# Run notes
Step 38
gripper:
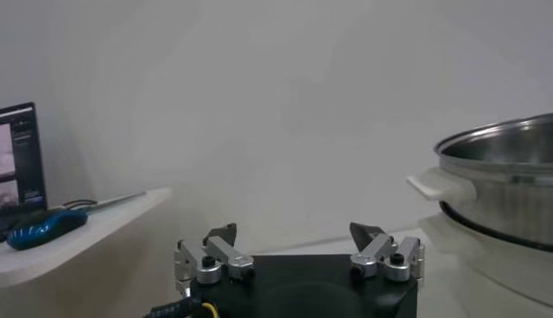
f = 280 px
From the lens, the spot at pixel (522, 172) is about 227 millimetres away.
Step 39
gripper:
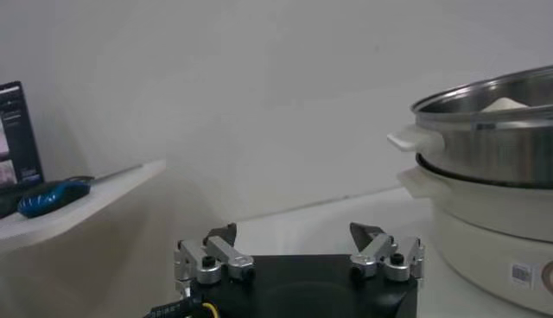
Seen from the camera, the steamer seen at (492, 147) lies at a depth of 261 millimetres.
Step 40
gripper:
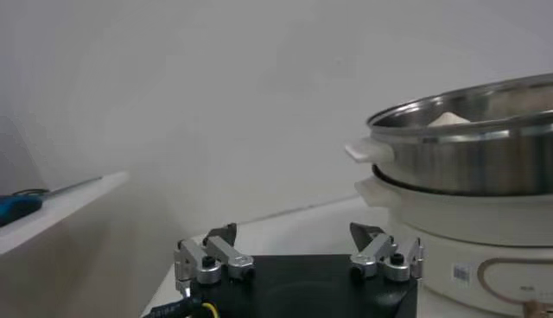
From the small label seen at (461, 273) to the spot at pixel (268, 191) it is 469 millimetres.
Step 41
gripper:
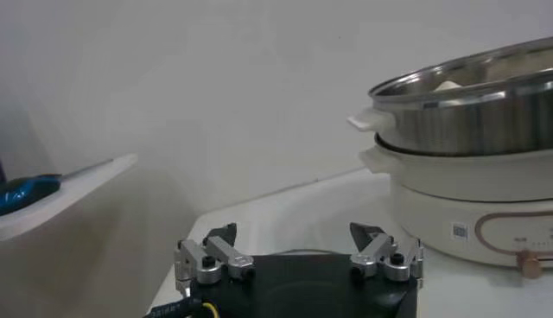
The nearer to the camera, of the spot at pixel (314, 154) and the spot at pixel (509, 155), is the spot at pixel (509, 155).
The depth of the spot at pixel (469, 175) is 300 millimetres.
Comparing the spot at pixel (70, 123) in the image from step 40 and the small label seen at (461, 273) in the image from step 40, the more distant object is the spot at pixel (70, 123) in the image from step 40.
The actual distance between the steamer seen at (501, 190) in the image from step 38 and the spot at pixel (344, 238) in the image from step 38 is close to 441 millimetres.
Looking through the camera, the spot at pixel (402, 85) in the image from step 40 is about 660 millimetres away.
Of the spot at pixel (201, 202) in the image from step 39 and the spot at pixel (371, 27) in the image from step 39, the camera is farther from the spot at pixel (201, 202) in the image from step 39.
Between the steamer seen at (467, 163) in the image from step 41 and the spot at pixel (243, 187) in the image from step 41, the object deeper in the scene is the spot at pixel (243, 187) in the image from step 41.
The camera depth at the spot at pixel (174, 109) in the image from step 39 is 690 millimetres.
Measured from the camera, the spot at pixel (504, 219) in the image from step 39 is 277 millimetres away.
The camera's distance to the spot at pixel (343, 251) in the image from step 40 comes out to 504 millimetres.
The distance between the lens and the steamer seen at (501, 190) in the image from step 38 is 247 millimetres.
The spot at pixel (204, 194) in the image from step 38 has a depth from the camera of 692 millimetres.
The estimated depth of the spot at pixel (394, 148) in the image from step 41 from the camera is 372 millimetres.
